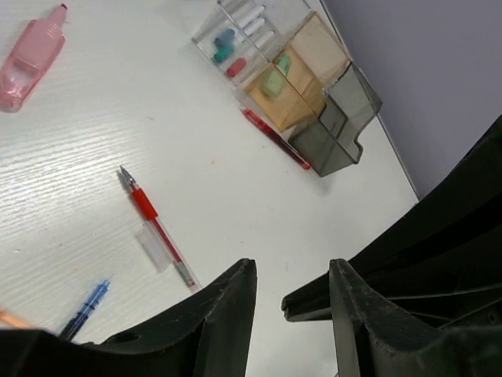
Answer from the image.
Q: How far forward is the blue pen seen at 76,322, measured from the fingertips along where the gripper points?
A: Roughly 3.9 cm
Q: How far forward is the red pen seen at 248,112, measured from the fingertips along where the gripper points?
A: Roughly 31.7 cm
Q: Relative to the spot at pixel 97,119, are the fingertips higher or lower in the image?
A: Lower
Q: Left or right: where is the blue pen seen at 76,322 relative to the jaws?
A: Left
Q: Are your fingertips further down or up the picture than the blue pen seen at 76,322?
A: Up
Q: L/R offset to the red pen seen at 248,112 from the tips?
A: 6.4 cm left
